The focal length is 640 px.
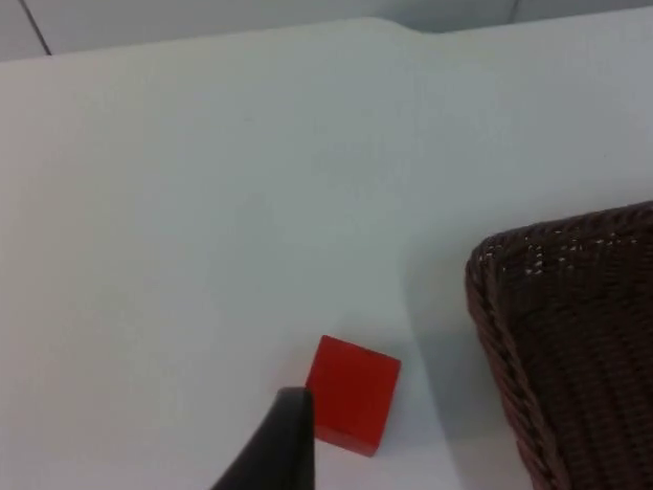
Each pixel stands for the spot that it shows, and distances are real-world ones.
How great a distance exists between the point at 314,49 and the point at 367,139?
0.098 meters

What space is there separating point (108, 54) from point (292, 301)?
0.261 m

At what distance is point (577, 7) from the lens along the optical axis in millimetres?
590

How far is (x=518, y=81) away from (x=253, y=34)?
22.0 cm

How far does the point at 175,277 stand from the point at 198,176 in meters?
0.082

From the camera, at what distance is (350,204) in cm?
46.5

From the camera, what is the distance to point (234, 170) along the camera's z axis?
1.560 feet

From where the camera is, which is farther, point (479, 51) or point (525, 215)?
point (479, 51)

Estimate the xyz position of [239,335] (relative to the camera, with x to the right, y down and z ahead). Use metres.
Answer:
(-0.057, 0.059, 0.416)

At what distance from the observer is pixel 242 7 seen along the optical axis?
20.45 inches

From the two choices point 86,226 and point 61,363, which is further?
point 86,226

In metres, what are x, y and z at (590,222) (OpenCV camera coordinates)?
(0.156, -0.013, 0.381)

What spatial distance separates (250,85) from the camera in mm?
513

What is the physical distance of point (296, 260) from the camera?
443mm

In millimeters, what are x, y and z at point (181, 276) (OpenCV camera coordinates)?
(-98, 22, 434)

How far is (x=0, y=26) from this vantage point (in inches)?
19.44

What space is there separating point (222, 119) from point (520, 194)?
0.231 m

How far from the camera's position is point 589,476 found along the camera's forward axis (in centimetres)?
36.7

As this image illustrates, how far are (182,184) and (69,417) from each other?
174mm

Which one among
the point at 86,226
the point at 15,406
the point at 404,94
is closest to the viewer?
the point at 15,406

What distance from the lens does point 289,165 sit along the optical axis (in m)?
0.479

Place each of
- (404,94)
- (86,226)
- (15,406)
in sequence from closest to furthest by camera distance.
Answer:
(15,406), (86,226), (404,94)
